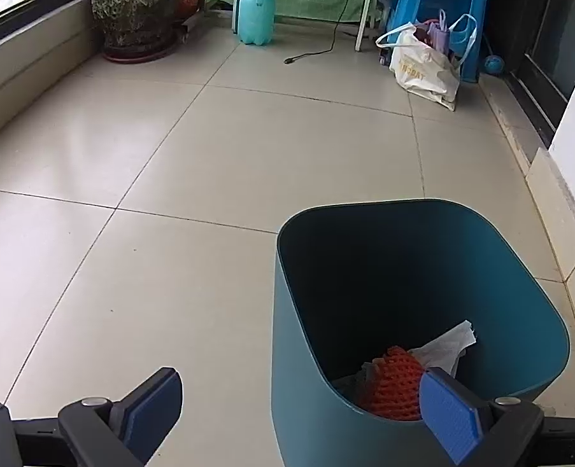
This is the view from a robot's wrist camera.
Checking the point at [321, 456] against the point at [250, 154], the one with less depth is the point at [321, 456].
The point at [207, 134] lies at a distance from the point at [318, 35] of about 0.88 meters.
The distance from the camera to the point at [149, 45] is 1.43 meters.
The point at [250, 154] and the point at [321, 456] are 0.78 meters apart.
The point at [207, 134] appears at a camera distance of 1.09 meters.
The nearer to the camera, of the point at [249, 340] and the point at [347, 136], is the point at [249, 340].
